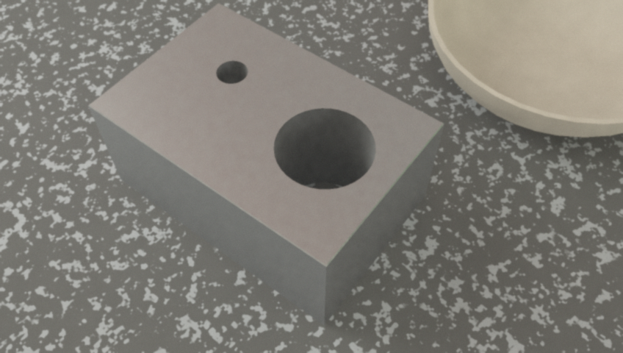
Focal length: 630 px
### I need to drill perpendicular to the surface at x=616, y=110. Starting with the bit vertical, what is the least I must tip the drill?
roughly 30°

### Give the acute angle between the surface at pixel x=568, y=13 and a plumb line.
roughly 60°

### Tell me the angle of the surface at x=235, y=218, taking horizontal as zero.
roughly 90°

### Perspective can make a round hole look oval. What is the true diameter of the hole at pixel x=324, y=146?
roughly 5 centimetres

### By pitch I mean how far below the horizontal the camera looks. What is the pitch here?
roughly 55°

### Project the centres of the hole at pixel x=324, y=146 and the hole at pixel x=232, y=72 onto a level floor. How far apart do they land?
roughly 6 centimetres

